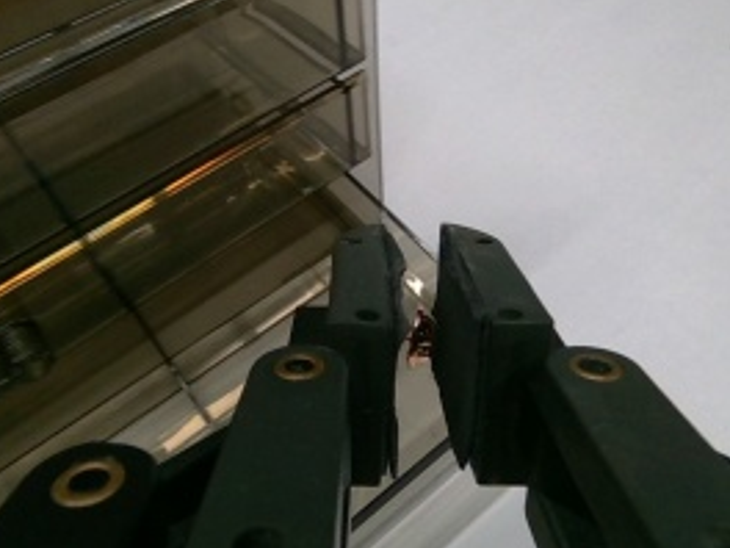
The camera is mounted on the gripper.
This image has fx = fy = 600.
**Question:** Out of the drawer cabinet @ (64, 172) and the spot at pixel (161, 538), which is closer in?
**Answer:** The spot at pixel (161, 538) is closest.

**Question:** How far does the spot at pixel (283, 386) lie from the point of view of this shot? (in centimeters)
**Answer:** Around 7.1 cm.

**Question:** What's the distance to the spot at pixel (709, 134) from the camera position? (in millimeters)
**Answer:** It's roughly 224 mm from the lens.

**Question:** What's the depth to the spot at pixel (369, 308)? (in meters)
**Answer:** Looks like 0.085 m.

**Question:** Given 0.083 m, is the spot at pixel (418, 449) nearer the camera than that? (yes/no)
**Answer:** No.

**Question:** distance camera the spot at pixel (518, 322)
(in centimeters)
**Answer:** That's 7.8 cm.

